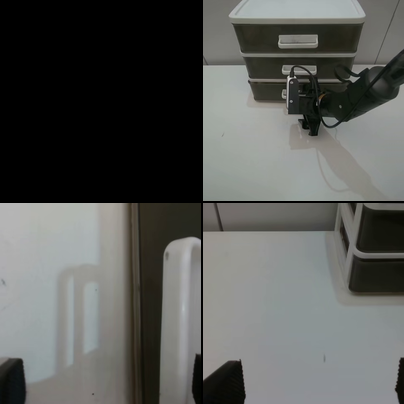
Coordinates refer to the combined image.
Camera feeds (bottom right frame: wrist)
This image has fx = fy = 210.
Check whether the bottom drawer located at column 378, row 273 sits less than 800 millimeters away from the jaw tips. Yes
